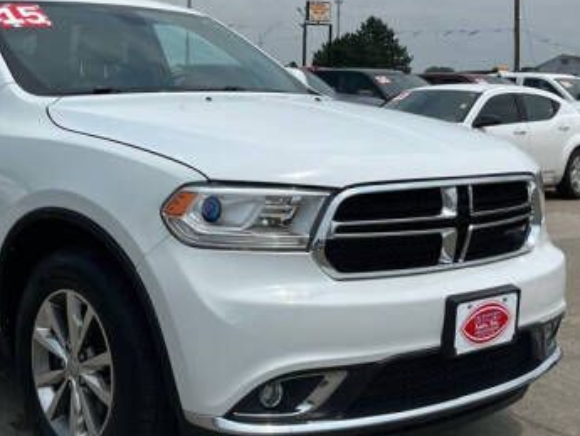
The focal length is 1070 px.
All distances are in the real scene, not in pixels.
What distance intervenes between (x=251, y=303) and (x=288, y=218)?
29 cm

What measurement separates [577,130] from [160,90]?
33.7 ft

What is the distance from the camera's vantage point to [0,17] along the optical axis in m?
4.32

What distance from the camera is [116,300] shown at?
330 cm

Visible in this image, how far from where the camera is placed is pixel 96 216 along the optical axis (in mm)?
3359

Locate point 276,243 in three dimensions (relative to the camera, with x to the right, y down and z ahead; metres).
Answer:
(-0.04, 0.07, 3.17)

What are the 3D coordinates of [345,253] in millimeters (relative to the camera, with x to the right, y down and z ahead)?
(163, 104, 3274)

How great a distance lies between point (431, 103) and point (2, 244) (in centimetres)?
959

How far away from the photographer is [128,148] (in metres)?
3.38

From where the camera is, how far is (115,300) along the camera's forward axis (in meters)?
3.30

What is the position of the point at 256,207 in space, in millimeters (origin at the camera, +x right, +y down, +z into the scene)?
(-101, -31, 3171)

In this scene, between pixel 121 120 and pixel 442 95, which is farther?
pixel 442 95

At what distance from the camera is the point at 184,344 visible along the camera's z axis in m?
3.13

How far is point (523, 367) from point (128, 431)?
1.40m

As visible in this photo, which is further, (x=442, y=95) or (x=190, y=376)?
(x=442, y=95)

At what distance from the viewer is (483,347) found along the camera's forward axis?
356 cm

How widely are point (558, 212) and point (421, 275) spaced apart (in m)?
8.96

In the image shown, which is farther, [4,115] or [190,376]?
[4,115]

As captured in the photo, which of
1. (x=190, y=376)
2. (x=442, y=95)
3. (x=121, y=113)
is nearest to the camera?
(x=190, y=376)

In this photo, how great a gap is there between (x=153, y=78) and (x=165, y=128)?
37.3 inches

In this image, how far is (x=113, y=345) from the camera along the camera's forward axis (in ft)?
10.9

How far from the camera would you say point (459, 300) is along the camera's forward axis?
343cm

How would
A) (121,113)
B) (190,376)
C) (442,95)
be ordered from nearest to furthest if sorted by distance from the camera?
(190,376) → (121,113) → (442,95)
